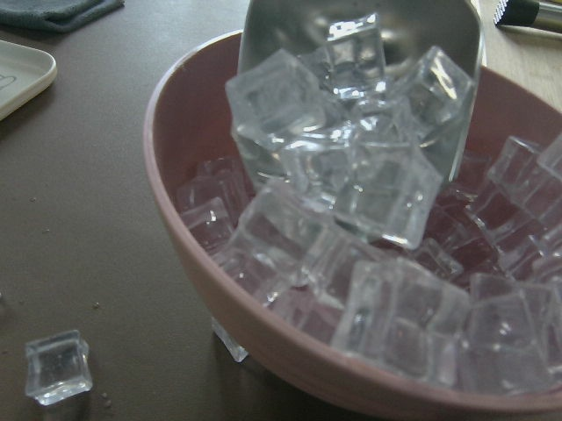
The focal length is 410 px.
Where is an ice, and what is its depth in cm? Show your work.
Location: (59, 376)
Edges: (53, 336), (60, 400)
Apparent span = √((60 − 53)² + (400 − 336)²) = 64 px
True span ≈ 2.8 cm
Depth = focal length × true span ÷ apparent span = 410 × 2.8 ÷ 64 = 17.9 cm
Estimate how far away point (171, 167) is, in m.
0.165
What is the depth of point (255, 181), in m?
0.163
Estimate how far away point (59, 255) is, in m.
0.231
